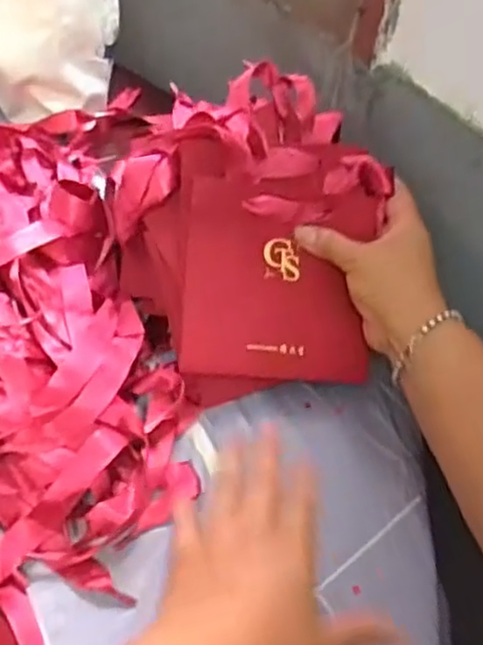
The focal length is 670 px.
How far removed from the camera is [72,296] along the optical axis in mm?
497

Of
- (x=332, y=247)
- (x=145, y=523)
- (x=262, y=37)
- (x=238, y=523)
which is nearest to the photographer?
(x=238, y=523)

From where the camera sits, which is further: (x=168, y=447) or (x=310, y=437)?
(x=310, y=437)

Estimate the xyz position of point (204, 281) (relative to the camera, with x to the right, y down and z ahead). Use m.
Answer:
(-0.027, -0.029, 0.488)

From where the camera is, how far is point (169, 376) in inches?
18.53

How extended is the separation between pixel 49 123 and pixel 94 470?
0.432m

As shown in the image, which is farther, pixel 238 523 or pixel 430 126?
pixel 430 126

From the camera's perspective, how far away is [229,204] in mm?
484

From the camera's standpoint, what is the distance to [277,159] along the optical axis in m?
0.496

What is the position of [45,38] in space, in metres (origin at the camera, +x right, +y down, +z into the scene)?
(-0.185, -0.266, 0.647)

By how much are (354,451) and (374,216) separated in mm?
176

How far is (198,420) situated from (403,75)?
29.5 cm

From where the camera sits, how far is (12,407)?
0.415 meters

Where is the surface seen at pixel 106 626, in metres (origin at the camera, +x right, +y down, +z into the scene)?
(-0.079, 0.177, 0.380)

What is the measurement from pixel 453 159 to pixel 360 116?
0.100 metres

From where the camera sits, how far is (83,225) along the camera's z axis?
0.523 m

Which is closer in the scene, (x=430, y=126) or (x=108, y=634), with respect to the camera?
(x=108, y=634)

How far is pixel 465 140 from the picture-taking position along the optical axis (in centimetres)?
48.0

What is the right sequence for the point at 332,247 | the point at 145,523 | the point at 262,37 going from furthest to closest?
the point at 262,37 → the point at 332,247 → the point at 145,523

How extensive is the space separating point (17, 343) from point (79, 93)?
0.365 metres

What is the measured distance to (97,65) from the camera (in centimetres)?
70.9

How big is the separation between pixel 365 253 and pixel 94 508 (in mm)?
247

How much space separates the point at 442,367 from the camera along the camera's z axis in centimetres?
42.2
